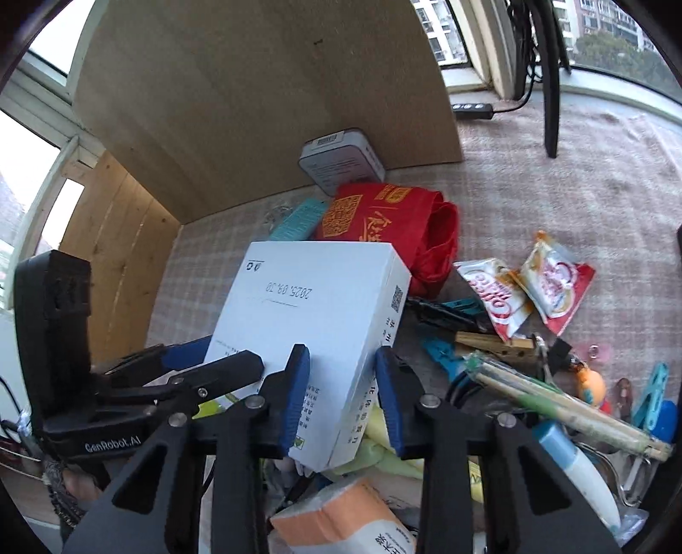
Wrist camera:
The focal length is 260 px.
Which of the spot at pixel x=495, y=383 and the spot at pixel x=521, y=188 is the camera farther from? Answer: spot at pixel x=521, y=188
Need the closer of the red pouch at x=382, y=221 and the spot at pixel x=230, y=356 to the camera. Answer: spot at pixel x=230, y=356
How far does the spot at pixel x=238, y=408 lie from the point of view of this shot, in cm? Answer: 7.3
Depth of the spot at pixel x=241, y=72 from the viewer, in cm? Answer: 17.4
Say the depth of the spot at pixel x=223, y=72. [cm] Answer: 17.5
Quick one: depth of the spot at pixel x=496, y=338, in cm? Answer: 12.9
